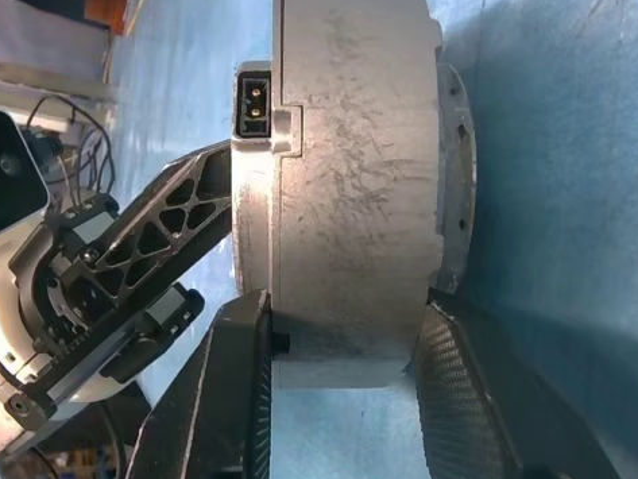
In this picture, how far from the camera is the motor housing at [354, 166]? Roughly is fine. 0.08 meters
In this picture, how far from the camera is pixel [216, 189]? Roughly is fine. 0.14 meters
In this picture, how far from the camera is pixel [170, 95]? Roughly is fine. 0.48 meters
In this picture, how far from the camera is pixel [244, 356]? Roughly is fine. 0.07 meters
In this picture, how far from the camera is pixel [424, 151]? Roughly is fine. 0.08 meters
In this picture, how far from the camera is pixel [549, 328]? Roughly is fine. 0.10 meters
